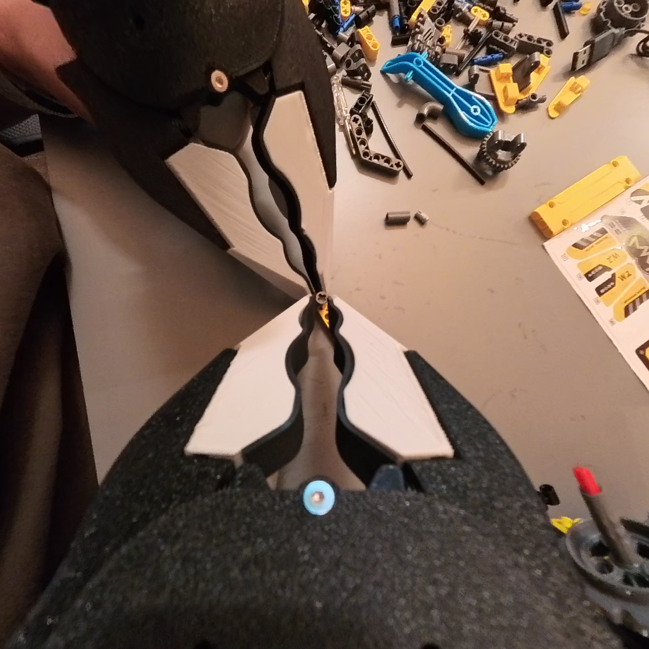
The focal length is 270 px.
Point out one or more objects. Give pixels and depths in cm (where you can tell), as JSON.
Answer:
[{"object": "small dark pin", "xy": [321, 297]}, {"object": "yellow panel", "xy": [584, 195], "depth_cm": 20.1}]

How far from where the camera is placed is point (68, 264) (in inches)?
7.05

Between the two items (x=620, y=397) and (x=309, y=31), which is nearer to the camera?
(x=309, y=31)

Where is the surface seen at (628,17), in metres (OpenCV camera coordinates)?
(0.241, -0.244, 0.216)

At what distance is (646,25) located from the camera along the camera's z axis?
234mm

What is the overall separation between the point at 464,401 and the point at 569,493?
0.18m

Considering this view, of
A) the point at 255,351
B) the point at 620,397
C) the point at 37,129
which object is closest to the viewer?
the point at 255,351

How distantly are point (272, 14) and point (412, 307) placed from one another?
0.16 m

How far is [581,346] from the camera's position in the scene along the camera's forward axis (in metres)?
0.19

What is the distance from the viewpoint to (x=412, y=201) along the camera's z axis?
0.20m

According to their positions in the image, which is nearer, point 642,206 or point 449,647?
point 449,647

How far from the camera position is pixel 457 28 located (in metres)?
0.22

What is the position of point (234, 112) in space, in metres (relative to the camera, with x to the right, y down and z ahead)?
(-0.042, -0.098, 0.126)

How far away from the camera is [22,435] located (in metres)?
0.15

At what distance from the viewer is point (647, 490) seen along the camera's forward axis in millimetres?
183

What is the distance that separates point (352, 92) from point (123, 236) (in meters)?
0.20

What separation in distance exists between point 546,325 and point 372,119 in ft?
0.66

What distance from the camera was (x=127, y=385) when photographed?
6.77 inches
